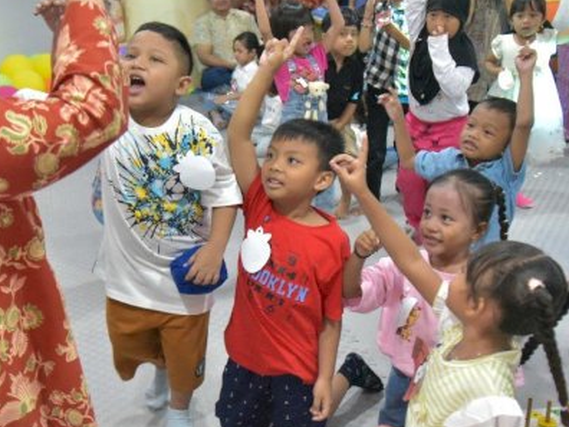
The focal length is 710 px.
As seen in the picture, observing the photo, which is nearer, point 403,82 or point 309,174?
point 309,174

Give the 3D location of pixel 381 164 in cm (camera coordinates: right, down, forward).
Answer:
(49, -25, 371)

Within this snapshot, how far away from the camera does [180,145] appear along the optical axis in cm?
188

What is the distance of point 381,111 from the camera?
3.74 meters

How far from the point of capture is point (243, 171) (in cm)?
198

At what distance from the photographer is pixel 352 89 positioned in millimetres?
3663

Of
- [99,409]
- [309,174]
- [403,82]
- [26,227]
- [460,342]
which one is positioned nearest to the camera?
[26,227]

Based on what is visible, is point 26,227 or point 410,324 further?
point 410,324

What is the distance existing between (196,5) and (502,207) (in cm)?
484

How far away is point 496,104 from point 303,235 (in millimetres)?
922

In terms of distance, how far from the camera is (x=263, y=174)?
6.24 feet

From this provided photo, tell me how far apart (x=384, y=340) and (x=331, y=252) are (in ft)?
1.29

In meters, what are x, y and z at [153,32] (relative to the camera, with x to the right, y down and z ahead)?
(-0.35, -0.48, 1.86)

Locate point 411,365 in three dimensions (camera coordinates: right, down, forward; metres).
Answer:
(0.36, 0.43, 2.06)

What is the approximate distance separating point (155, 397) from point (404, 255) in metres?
1.09

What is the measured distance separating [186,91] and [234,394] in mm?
911

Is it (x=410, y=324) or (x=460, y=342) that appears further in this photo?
(x=410, y=324)

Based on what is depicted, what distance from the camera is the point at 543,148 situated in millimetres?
4119

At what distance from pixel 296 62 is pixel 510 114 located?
4.80 feet

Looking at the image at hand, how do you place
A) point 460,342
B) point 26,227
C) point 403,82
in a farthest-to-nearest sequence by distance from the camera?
point 403,82 > point 460,342 > point 26,227

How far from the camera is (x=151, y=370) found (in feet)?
8.40

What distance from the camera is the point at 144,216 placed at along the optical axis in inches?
75.7

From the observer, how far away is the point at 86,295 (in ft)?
10.2
